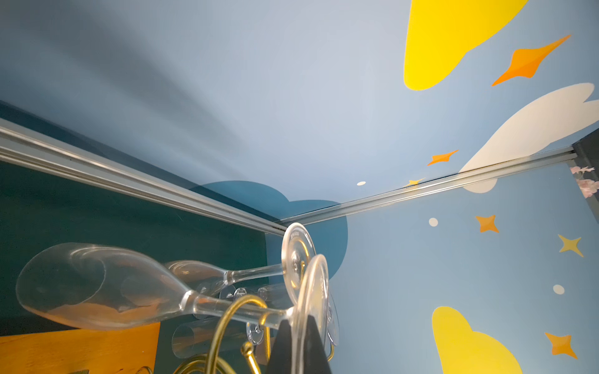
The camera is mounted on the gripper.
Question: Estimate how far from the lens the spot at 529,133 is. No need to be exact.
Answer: 41 centimetres

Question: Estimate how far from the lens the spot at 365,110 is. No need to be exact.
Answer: 30 centimetres

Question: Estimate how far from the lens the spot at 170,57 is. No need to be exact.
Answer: 20 centimetres

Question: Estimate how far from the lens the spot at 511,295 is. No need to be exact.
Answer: 54 centimetres

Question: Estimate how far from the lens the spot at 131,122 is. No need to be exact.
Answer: 27 centimetres

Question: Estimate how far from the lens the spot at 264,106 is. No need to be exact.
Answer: 27 centimetres

